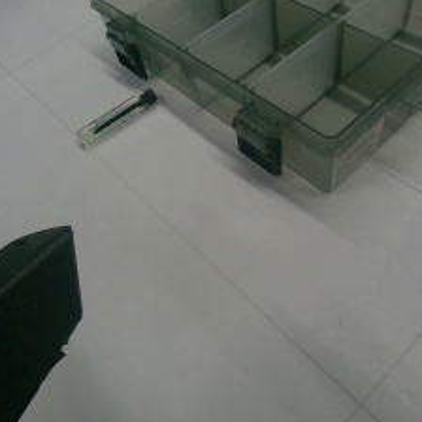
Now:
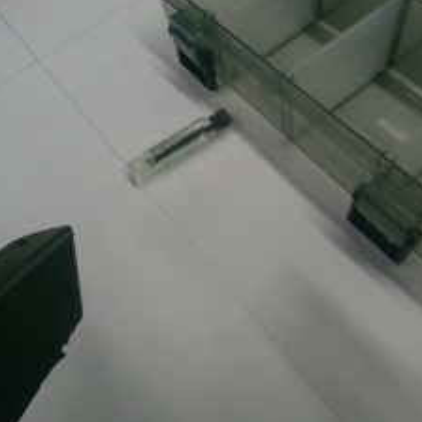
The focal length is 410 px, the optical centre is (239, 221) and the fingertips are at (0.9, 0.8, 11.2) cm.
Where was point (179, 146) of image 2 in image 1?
[117, 118]
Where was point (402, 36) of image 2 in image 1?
[278, 25]
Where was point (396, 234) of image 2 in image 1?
[263, 145]
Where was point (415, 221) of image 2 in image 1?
[270, 130]
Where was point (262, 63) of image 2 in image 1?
[168, 44]
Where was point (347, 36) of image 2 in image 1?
[229, 20]
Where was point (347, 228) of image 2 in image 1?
[241, 159]
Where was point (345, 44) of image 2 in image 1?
[228, 26]
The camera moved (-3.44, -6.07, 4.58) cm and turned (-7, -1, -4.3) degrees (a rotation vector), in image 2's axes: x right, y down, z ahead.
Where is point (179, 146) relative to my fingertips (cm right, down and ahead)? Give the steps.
Same point in image 1: (117, 118)
Lens distortion: small
With the camera's turn undone = (117, 118) rotated by (7, 1, 4.3) degrees = (130, 54)
Disparity in y = 54 − 146 = -92 px
Pixels from centre = 54 − 221 = -167 px
Depth = (focal length × move down − pixels from centre × move ahead) / disparity = (410 × (-6.07) − (-167) × 4.58) / (-92) = (-2488.7 − (-764.86)) / (-92) = -1723.84 / (-92) = 18.7 cm
Right of the camera = (x − centre x) × depth / focal length = (179 − 239) × 18.7 / 410 = -2.7 cm
Down from the camera = (y − centre y) × depth / focal length = (146 − 221) × 18.7 / 410 = -3.4 cm
Offset = (right, down, depth) − fingertips = (-2.7, -3.4, 18.7) − (0.9, 0.8, 11.2) = (-3.6, -4.2, 7.5) cm
Would the fingertips close on that exact spot? no
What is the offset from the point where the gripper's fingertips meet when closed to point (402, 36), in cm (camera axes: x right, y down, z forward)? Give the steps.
Same point in image 1: (278, 25)
Lens distortion: small
With the camera's turn undone = (278, 25) rotated by (7, 1, 4.3) degrees = (306, -37)
Disparity in x = 306 − 402 = -96 px
Pixels from centre = 306 − 239 = 67 px
Depth = (focal length × move right − pixels from centre × move ahead) / disparity = (410 × (-3.44) − 67 × 4.58) / (-96) = (-1410.4 − 306.86) / (-96) = -1717.26 / (-96) = 17.9 cm
Right of the camera = (x − centre x) × depth / focal length = (402 − 239) × 17.9 / 410 = 7.1 cm
Down from the camera = (y − centre y) × depth / focal length = (36 − 221) × 17.9 / 410 = -8.1 cm
Offset = (right, down, depth) − fingertips = (7.1, -8.1, 17.9) − (0.9, 0.8, 11.2) = (6.2, -8.9, 6.7) cm
Would the fingertips close on that exact spot? no
